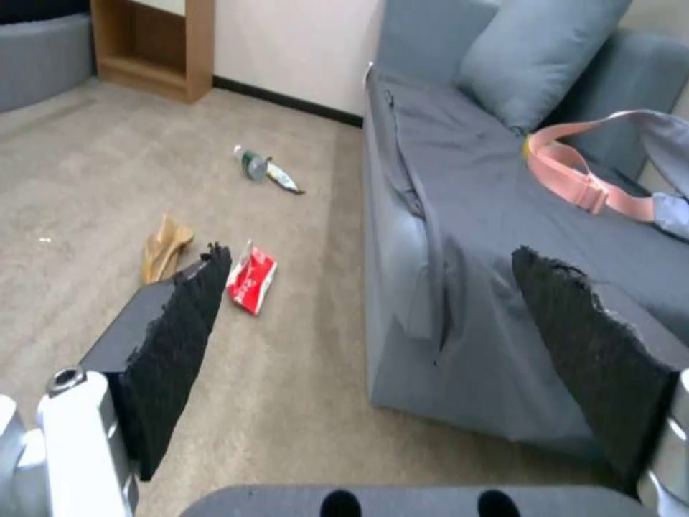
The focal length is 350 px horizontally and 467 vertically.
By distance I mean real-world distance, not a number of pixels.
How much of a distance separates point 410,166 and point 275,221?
539 millimetres

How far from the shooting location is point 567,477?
670 mm

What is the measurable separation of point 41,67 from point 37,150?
0.378 metres

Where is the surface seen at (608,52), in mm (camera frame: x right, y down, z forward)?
(776, -461, 1033)

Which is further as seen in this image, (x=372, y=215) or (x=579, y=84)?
(x=579, y=84)

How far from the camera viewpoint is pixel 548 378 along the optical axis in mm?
512

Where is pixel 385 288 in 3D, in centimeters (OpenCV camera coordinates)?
(6.4, 3.6, 57.5)

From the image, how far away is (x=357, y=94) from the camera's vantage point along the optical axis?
1.884m

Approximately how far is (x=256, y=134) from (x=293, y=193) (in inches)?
17.15

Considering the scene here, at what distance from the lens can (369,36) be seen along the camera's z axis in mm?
1774

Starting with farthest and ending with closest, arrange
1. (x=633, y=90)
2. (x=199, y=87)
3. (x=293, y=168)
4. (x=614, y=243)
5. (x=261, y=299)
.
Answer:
(x=199, y=87) > (x=293, y=168) > (x=633, y=90) > (x=261, y=299) > (x=614, y=243)

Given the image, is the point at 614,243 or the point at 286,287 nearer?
the point at 614,243

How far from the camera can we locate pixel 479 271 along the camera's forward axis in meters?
0.471

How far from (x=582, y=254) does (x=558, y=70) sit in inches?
27.70

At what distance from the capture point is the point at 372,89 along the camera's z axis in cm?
123.8

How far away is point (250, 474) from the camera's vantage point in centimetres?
53.1

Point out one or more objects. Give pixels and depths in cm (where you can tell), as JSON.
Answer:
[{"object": "small clear bottle", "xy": [251, 162]}, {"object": "tan wrapper", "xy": [163, 246], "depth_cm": 77.4}, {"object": "dark snack wrapper", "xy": [283, 179], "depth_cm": 122.7}, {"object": "red-and-white packet", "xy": [253, 278], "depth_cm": 81.9}]

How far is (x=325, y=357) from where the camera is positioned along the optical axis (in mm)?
736
